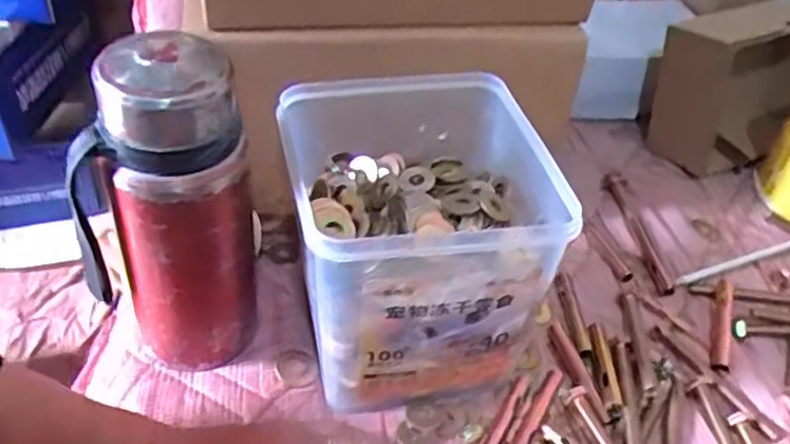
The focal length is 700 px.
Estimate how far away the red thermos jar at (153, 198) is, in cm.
42.0
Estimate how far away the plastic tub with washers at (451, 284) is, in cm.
45.9
